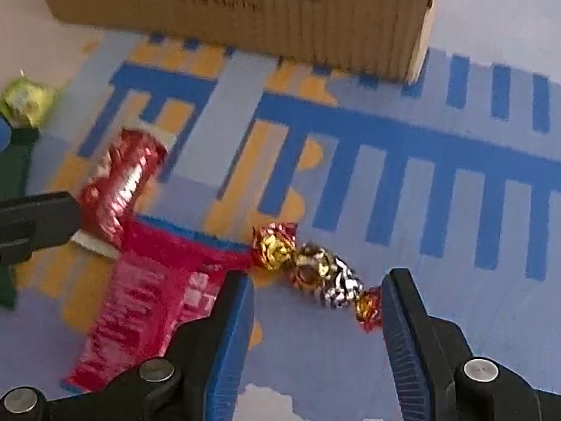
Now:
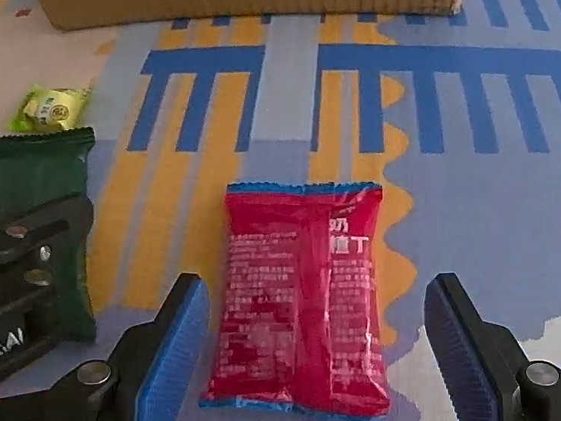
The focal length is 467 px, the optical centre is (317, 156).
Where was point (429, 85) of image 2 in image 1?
[350, 158]
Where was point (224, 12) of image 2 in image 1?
[195, 37]
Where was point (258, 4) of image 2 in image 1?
[223, 38]
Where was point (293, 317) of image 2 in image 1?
[138, 346]
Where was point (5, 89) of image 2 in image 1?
[3, 64]
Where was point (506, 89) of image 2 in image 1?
[428, 179]
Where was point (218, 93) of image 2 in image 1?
[162, 119]
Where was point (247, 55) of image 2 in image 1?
[199, 87]
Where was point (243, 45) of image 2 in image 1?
[199, 76]
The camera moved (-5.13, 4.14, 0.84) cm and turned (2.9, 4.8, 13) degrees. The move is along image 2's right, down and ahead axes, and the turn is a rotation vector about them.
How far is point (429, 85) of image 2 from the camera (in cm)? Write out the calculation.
In image 1: (350, 158)
Lens distortion: small
Without the rotation = (350, 158) rotated by (-2.9, -4.8, -13) degrees = (313, 178)
Shift in x = 313 - 429 = -116 px
Pixels from centre = 313 - 317 = -4 px
Depth = (focal length * move right - pixels from centre * move ahead) / shift = (467 * (-5.13) - (-4) * 0.84) / (-116) = (-2395.71 - (-3.36)) / (-116) = -2392.35 / (-116) = 20.6 cm
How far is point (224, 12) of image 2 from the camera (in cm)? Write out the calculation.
In image 1: (195, 37)
Lens distortion: too large to triangulate
Depth by eye ≈ 23.1 cm
